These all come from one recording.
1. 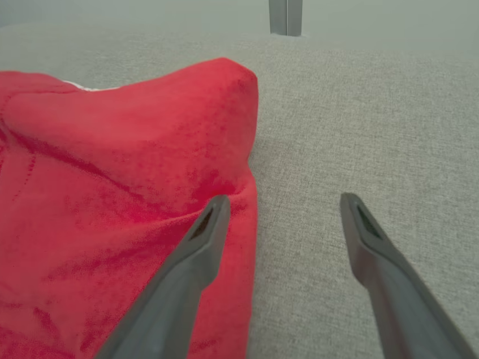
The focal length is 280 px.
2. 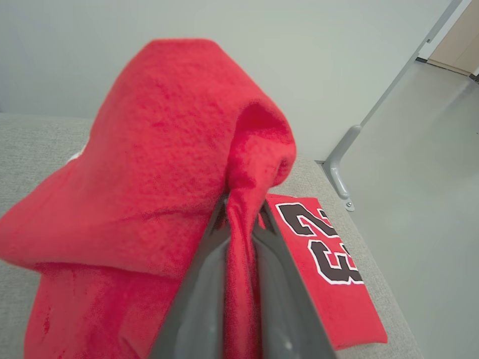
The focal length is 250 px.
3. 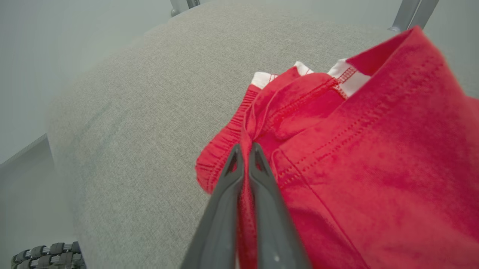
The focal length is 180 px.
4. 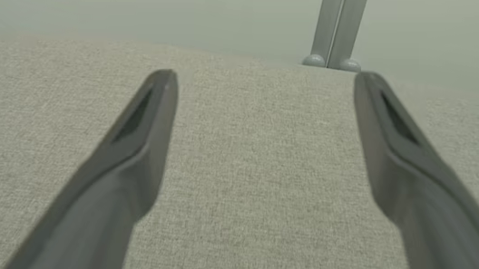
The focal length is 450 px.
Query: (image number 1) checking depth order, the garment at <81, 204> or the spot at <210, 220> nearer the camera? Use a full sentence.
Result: Of the garment at <81, 204> and the spot at <210, 220>, the lower depth value goes to the spot at <210, 220>.
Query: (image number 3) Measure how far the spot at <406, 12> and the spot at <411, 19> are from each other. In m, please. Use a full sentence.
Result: distance from the spot at <406, 12> to the spot at <411, 19> is roughly 0.022 metres
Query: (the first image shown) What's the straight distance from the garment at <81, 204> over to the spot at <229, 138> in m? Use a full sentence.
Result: Between the garment at <81, 204> and the spot at <229, 138>, the distance is 0.070 metres.
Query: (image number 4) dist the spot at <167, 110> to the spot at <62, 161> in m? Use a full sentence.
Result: Between the spot at <167, 110> and the spot at <62, 161>, the distance is 0.230 metres.
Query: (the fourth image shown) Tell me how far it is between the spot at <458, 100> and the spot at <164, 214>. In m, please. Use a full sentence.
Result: Between the spot at <458, 100> and the spot at <164, 214>, the distance is 0.322 metres.
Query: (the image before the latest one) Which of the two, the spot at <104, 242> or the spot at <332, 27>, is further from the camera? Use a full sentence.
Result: Out of the spot at <104, 242> and the spot at <332, 27>, the one further from the camera is the spot at <332, 27>.
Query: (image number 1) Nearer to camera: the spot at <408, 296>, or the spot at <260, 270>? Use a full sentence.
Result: Of the two, the spot at <408, 296> and the spot at <260, 270>, the one nearest the camera is the spot at <408, 296>.
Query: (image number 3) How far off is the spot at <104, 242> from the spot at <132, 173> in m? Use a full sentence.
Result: The actual distance between the spot at <132, 173> and the spot at <104, 242> is close to 0.066 metres.
